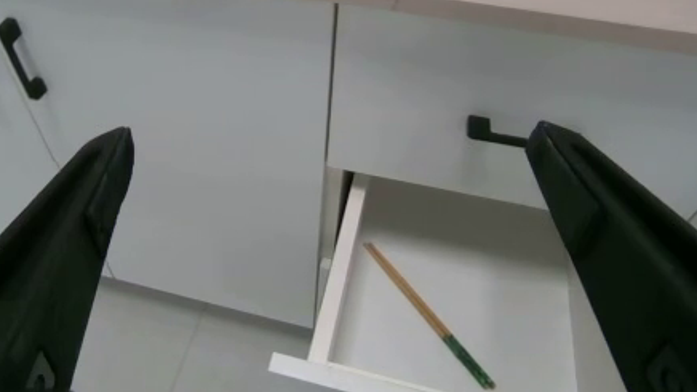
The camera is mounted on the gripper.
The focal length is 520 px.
- Can you tell how far pixel column 277, row 224 is from the camera (metres)? Reply in plain English.
- The camera is separated from pixel column 277, row 224 by 0.681 m.
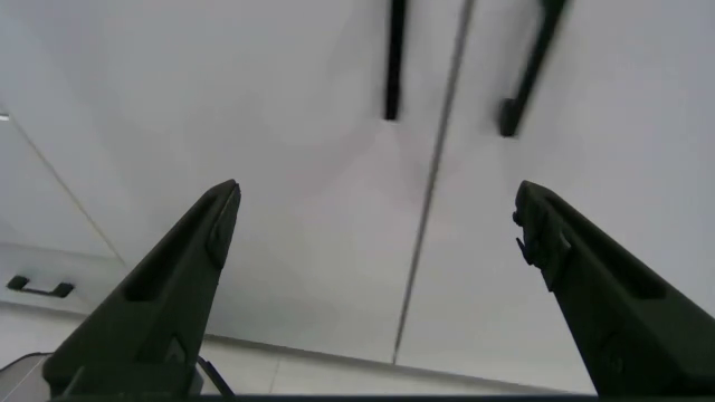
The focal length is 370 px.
- Can you tell how far pixel column 505, row 241 is from the camera (metres)? Reply in plain English.
- The camera is separated from pixel column 505, row 241 by 0.345 m.
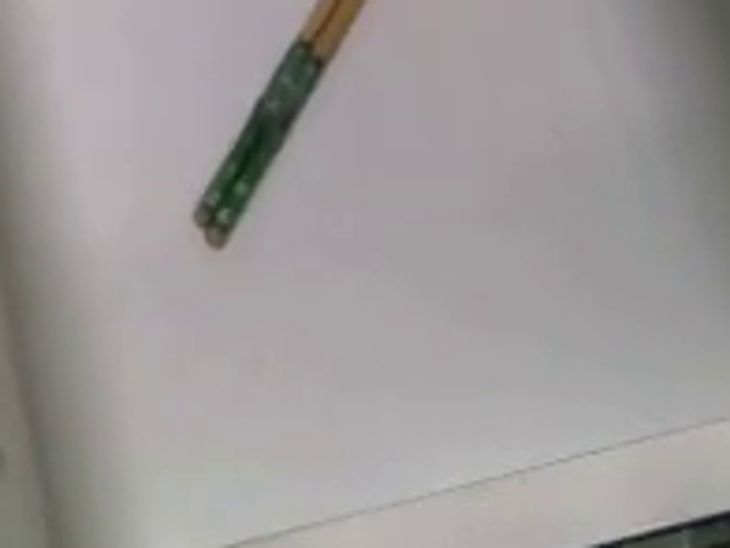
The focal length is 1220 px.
- Can you tell how far pixel column 638, row 147 is from the camera (metres)? Reply in plain English.
- The camera is separated from pixel column 638, row 147 by 0.407 m.
